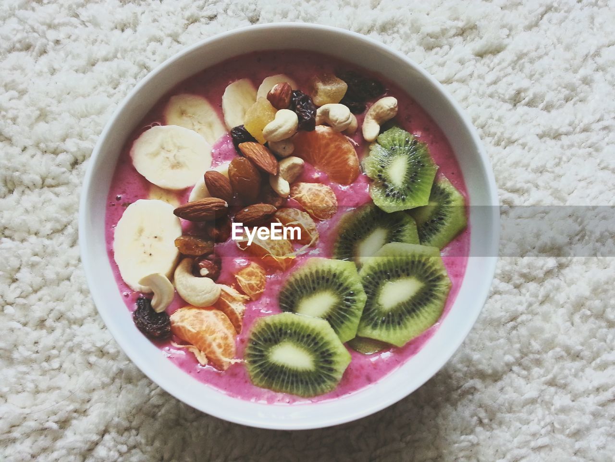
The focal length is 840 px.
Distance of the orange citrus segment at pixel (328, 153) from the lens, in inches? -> 13.7 inches.
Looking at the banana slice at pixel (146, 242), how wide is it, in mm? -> 27 millimetres.
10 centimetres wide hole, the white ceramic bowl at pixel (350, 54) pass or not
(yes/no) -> No.
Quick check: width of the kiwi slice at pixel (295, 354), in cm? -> 4.1 centimetres.
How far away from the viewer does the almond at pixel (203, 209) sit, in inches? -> 13.2 inches.
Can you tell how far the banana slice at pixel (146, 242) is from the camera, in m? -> 0.343 metres.
